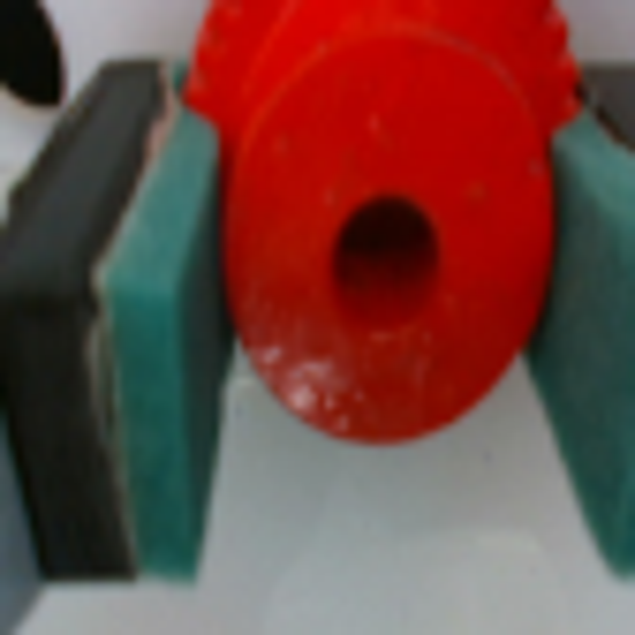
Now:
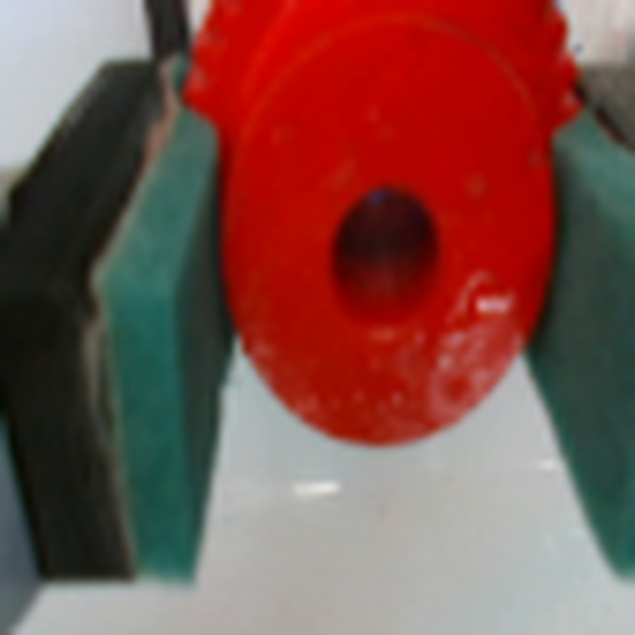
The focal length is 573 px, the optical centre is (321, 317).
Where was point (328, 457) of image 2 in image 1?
[291, 544]
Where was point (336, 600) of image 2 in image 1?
out of view
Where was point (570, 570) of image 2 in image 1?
out of view
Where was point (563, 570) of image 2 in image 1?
out of view
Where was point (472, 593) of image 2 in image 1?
out of view
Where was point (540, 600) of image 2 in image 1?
out of view
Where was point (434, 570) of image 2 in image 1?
out of view
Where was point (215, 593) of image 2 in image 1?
out of view
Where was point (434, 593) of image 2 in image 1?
out of view
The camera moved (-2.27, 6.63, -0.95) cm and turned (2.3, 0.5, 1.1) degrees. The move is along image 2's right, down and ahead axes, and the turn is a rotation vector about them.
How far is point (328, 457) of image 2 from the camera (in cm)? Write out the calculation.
In image 1: (291, 544)
Lens distortion: too large to triangulate
Depth ~ 32.9 cm
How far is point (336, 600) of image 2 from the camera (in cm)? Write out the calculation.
In image 1: out of view, so can't triangulate
Depth ~ 37.2 cm
